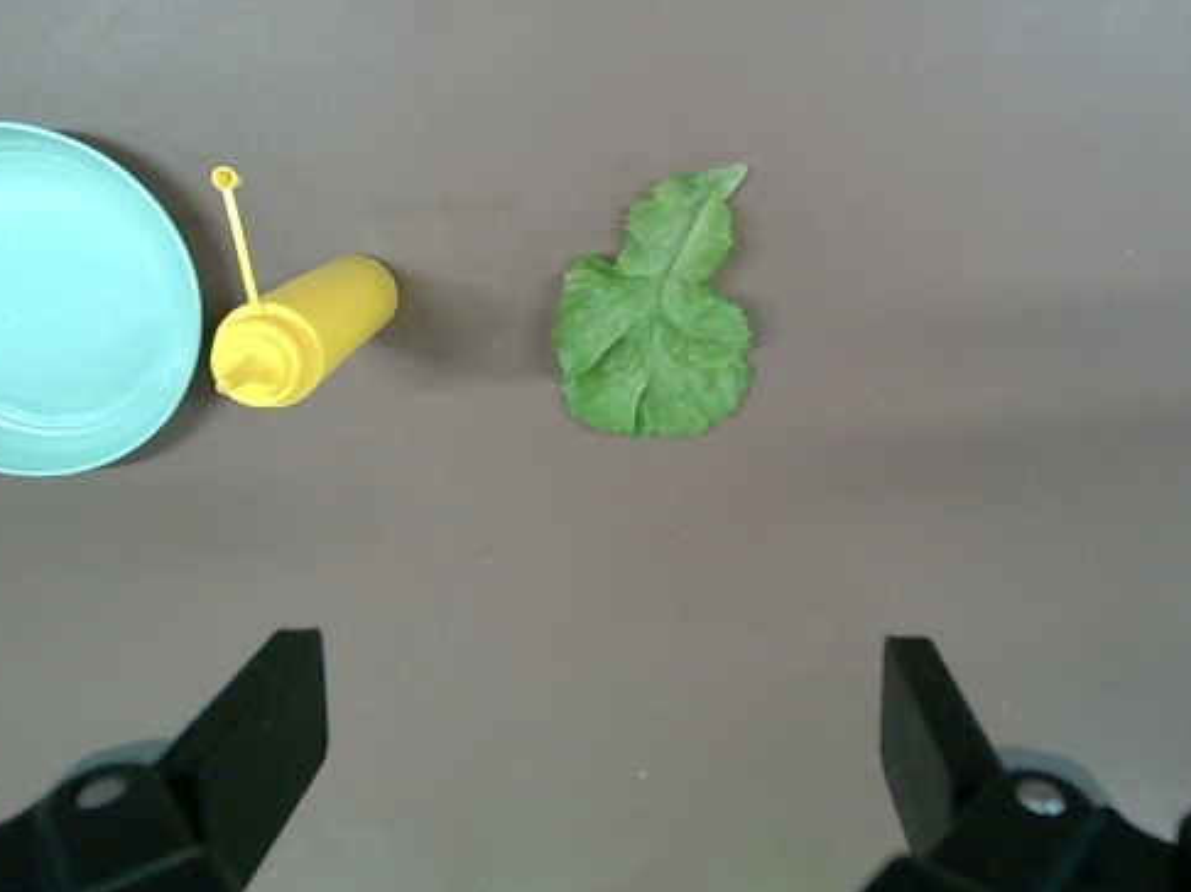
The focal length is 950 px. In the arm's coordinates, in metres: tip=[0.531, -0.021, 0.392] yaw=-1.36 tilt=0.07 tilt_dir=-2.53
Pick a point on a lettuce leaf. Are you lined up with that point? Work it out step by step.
Lettuce leaf: pixel (657, 317)
Where the gripper would land: (632, 301)
Gap right in the picture ≈ 0.014 m
Gap up in the picture ≈ -0.009 m
Picture right, in the arm's axes = (cos(yaw), sin(yaw)) = (cos(-1.36), sin(-1.36)) = (0.209, -0.978)
Picture up, in the arm's axes = (-sin(yaw), cos(yaw)) = (0.978, 0.209)
Move = gap right * picture right + gap up * picture up = 0.014 * (0.209, -0.978) + (-0.009) * (0.978, 0.209) = (-0.006, -0.016) m
New position = tip + move = (0.531, -0.021) + (-0.006, -0.016) = (0.525, -0.037) m
Length of the move = sqrt((-0.006)^2 + (-0.016)^2) = 0.017 m
Lined up (within 0.02 m)? 0.017 < 0.02, so yes
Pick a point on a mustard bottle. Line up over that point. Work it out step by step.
Mustard bottle: pixel (305, 332)
Where the gripper would land: (632, 301)
Gap right in the picture ≈ -0.141 m
Gap up in the picture ≈ 0.009 m, ignoring height (the point only appears below the landing spot because of the viewpoint)
Picture right, in the arm's axes = (cos(yaw), sin(yaw)) = (cos(-1.36), sin(-1.36)) = (0.209, -0.978)
Picture up, in the arm's axes = (-sin(yaw), cos(yaw)) = (0.978, 0.209)
Move = gap right * picture right + gap up * picture up = -0.141 * (0.209, -0.978) + 0.009 * (0.978, 0.209) = (-0.021, 0.140) m
New position = tip + move = (0.531, -0.021) + (-0.021, 0.140) = (0.510, 0.119) m
Length of the move = sqrt((-0.021)^2 + 0.140^2) = 0.142 m
Lined up before moving (within 0.02 m)? 0.142 >= 0.02, so no
